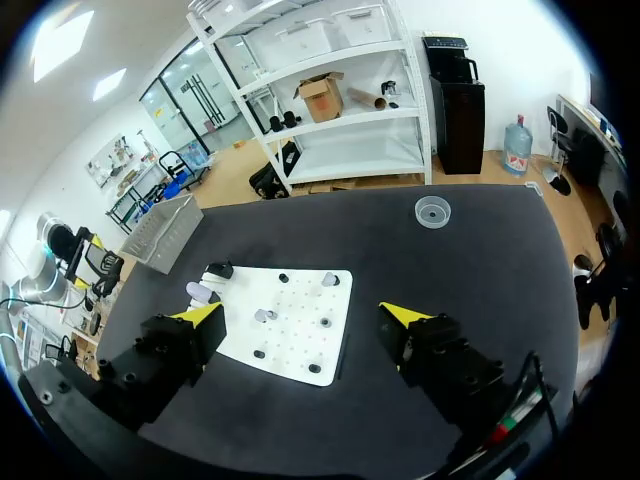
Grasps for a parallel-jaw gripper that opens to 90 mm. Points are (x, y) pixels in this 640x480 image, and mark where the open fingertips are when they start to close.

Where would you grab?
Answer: [[217, 282], [228, 260]]

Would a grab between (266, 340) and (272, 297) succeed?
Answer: Yes

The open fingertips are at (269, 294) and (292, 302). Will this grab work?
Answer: No

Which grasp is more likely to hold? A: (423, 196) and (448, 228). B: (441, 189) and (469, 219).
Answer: A

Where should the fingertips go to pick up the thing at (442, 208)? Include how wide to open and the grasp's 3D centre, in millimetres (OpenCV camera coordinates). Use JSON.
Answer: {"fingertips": [[409, 209], [455, 215]], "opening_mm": 82, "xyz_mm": [202, -34, 300]}

